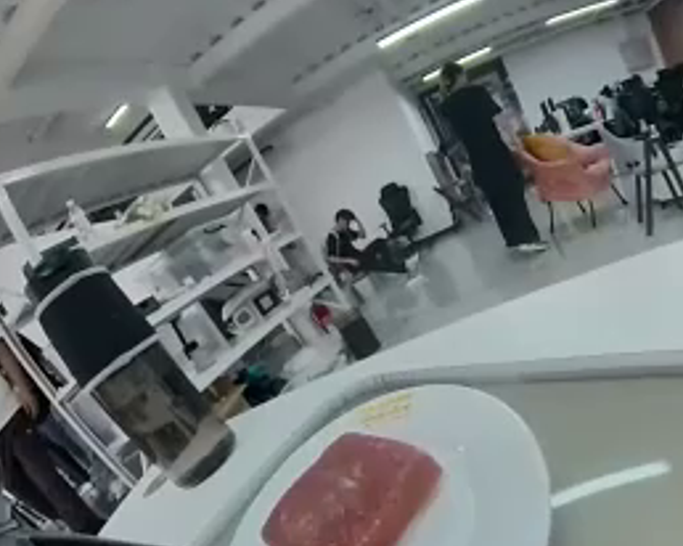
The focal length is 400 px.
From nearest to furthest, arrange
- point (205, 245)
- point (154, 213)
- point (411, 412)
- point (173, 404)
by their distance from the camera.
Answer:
1. point (411, 412)
2. point (173, 404)
3. point (154, 213)
4. point (205, 245)

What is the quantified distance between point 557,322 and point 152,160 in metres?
2.84

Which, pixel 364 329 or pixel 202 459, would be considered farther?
pixel 364 329

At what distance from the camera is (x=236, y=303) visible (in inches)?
117.82

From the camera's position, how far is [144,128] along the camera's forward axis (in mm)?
6104

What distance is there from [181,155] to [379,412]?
9.985ft

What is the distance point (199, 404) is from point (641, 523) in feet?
1.31

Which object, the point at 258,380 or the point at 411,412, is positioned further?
the point at 258,380

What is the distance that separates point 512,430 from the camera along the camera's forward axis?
125 millimetres

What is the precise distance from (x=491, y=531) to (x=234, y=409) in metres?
2.25

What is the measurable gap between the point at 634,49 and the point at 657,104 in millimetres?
1243

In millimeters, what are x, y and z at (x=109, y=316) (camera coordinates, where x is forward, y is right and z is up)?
(377, -214, -29)

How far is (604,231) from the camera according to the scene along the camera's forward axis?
2.77 meters

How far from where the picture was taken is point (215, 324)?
311.1 centimetres

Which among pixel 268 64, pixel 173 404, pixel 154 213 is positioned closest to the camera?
pixel 173 404

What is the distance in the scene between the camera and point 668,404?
5.16 inches

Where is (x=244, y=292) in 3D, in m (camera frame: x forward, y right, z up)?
(3.049, -0.692, -0.127)

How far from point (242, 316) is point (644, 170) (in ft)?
9.63

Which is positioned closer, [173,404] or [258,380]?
[173,404]

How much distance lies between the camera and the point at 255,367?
2710mm

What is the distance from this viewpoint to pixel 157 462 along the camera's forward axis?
0.39 meters

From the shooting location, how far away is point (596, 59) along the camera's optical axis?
16.373 feet

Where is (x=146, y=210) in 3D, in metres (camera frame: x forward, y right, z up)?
(2.196, -1.000, 0.348)
